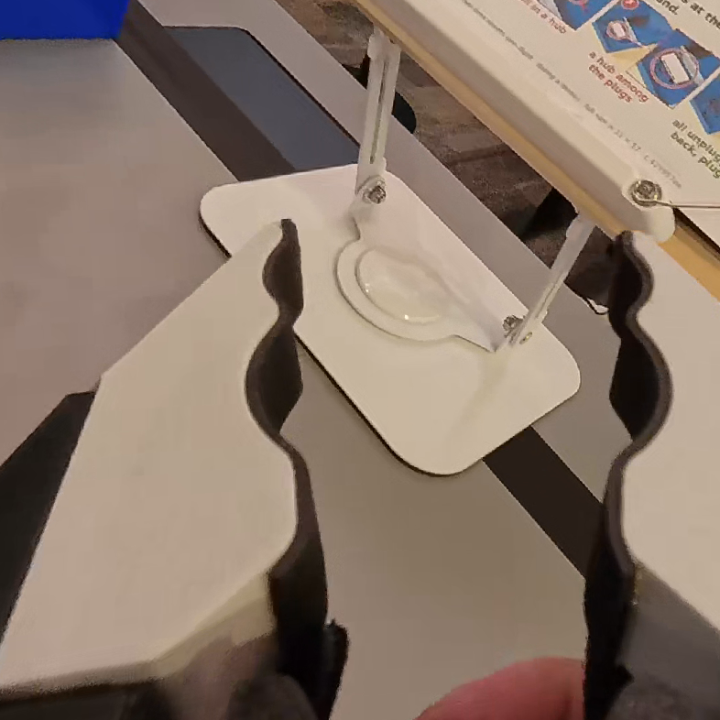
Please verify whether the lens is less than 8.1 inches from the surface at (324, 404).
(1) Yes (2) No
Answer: 2
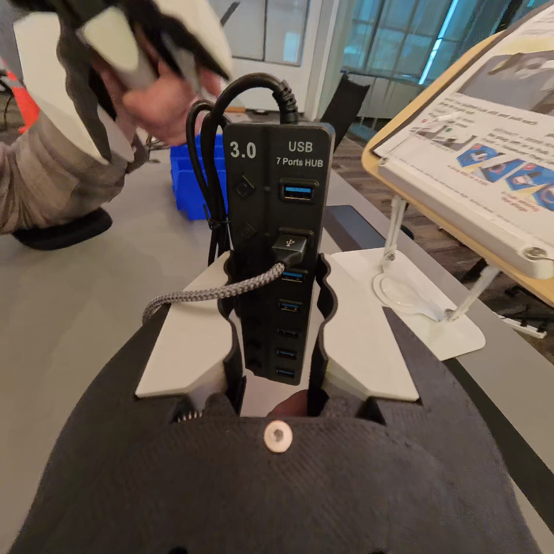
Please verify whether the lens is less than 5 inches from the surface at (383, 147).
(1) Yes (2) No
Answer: 2
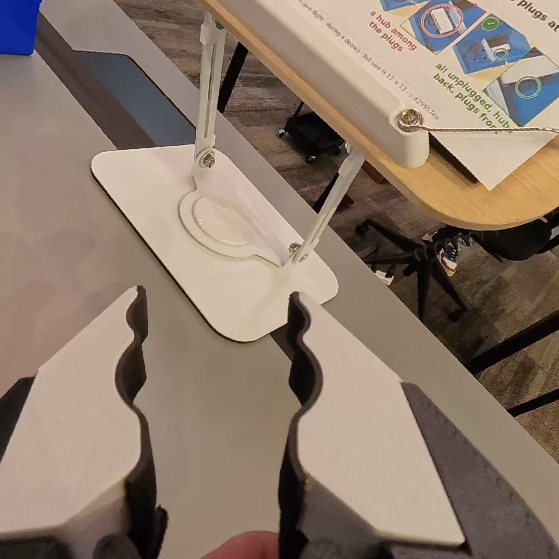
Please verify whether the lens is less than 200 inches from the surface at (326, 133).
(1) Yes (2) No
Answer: 1
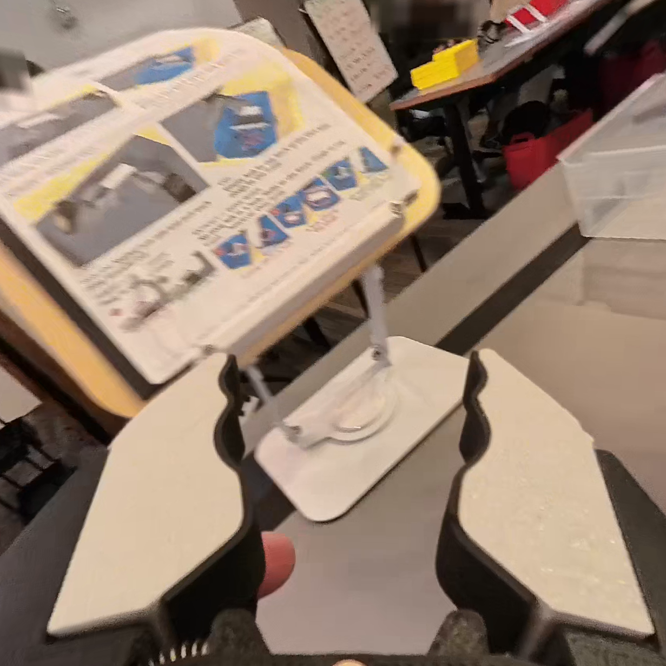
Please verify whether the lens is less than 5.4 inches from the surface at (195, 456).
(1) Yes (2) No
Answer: 1
